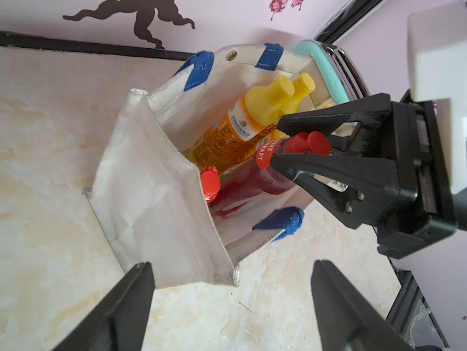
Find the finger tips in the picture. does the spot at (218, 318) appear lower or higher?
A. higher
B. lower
B
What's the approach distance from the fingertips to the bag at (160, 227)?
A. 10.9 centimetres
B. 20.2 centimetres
A
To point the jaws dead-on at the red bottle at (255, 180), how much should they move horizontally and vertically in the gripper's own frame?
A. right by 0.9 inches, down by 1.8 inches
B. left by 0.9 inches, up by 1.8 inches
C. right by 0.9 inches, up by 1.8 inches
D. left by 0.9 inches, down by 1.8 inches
A
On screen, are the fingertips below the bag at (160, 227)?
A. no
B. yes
B
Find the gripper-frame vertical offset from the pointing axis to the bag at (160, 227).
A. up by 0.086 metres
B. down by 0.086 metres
B
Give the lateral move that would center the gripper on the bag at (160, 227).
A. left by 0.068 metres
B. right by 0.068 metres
A
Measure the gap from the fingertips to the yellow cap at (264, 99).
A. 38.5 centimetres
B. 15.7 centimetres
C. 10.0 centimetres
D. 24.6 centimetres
D
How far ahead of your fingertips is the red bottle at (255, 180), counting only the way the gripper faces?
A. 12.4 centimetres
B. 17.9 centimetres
A
